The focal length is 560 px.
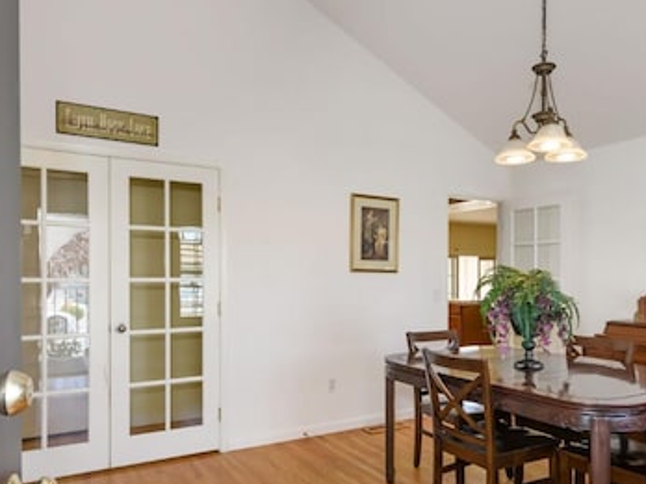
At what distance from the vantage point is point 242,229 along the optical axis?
4.18 meters

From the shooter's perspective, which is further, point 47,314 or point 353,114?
point 353,114

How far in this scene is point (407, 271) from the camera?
483 cm

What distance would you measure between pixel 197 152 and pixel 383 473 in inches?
97.1

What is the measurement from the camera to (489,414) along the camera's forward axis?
2.36 meters

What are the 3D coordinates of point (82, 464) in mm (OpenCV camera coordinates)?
(-1452, 1389, 3727)

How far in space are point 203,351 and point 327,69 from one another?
7.65 feet

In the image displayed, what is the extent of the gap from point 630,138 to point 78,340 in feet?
13.8

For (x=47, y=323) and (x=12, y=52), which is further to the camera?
(x=47, y=323)

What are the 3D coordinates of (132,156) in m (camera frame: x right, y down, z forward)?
(-1.19, -0.54, 3.92)

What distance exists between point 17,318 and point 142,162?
316 cm

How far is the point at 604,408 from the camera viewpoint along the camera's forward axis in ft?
6.46

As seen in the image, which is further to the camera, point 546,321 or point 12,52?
point 546,321

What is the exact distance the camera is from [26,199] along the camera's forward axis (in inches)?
144

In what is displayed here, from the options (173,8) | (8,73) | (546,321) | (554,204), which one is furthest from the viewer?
(554,204)

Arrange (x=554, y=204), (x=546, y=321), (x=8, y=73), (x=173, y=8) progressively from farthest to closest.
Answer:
(x=554, y=204) → (x=173, y=8) → (x=546, y=321) → (x=8, y=73)

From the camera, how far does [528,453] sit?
244cm

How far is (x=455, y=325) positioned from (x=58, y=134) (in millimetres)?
5844

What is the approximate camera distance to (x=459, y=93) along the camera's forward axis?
184 inches

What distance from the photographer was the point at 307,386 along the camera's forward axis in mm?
4349

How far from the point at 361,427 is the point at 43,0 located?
357 centimetres

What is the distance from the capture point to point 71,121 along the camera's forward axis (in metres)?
3.77

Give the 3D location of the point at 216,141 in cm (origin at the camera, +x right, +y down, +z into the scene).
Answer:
(-71, -69, 414)
